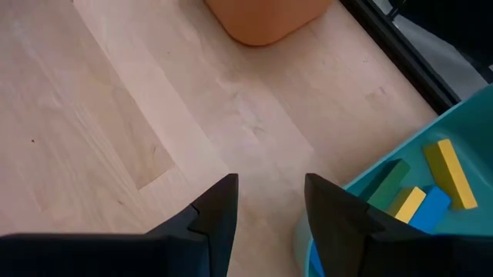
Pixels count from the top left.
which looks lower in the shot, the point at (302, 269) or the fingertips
the point at (302, 269)

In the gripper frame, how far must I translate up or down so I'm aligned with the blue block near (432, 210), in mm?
down by 107

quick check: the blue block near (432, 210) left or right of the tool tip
right

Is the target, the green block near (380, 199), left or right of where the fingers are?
right

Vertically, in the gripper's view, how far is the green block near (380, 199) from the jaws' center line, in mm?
down by 92

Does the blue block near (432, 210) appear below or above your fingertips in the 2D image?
below

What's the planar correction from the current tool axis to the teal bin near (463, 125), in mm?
right by 229, down by 27

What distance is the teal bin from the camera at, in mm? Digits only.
276

